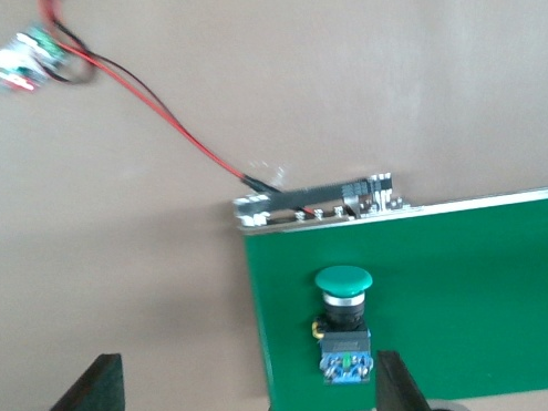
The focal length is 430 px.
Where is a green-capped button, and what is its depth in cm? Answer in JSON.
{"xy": [340, 280], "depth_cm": 30.9}
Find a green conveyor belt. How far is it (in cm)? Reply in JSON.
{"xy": [498, 299], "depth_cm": 31.4}
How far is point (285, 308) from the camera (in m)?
0.322
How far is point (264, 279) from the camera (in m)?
0.320
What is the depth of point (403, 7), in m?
0.350
